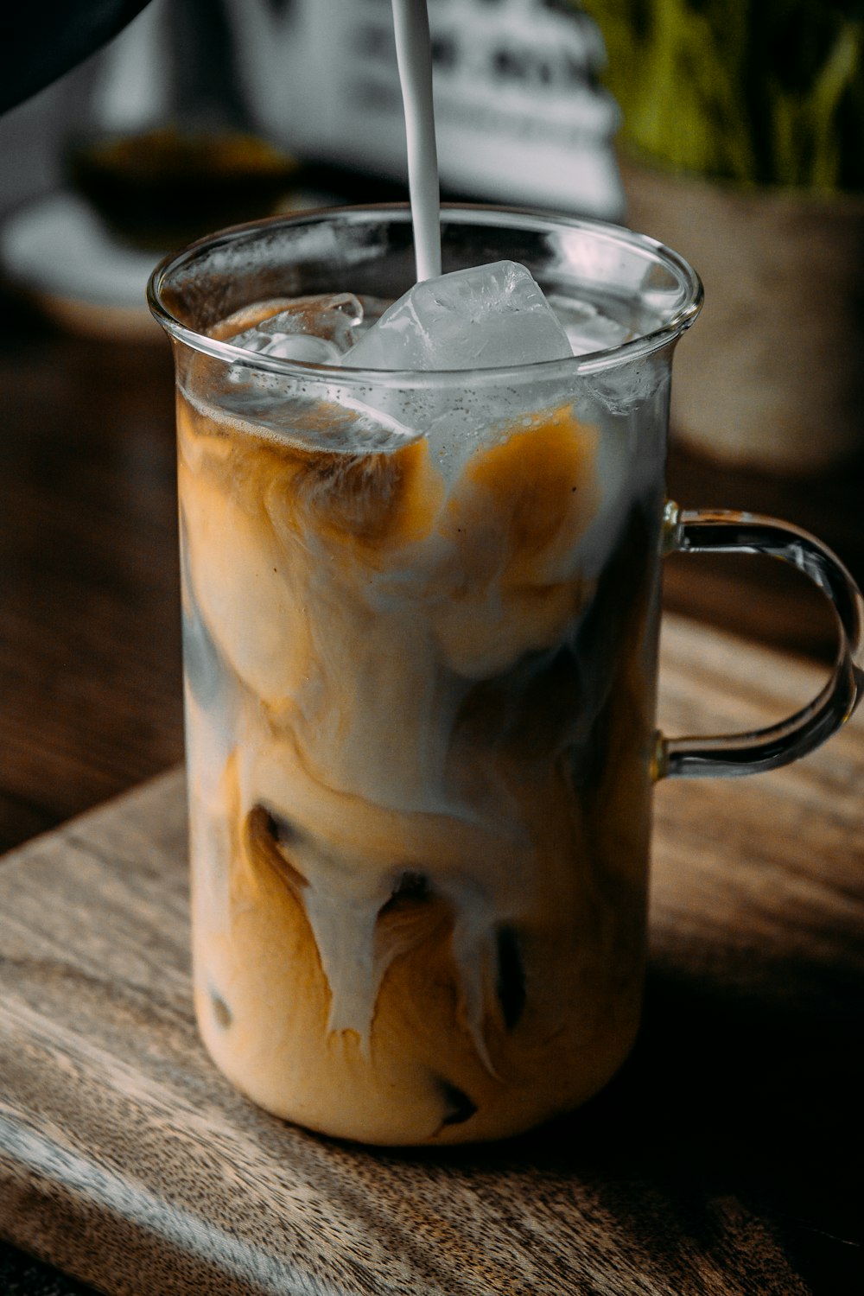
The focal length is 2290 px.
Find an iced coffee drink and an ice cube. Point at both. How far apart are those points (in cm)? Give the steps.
Iced coffee drink: pixel (419, 702), depth ~ 35.0 cm
Ice cube: pixel (464, 323), depth ~ 34.6 cm
Difference across the image ~ 5.8 cm
Depth difference = 35.0 - 34.6 = 0.4 cm
Distance = sqrt(difference across the image**2 + depth difference**2) = sqrt(5.8**2 + 0.4**2) = 5.8 cm
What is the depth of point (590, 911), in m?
0.378
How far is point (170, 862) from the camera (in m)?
0.459
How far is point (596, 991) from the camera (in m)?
0.385
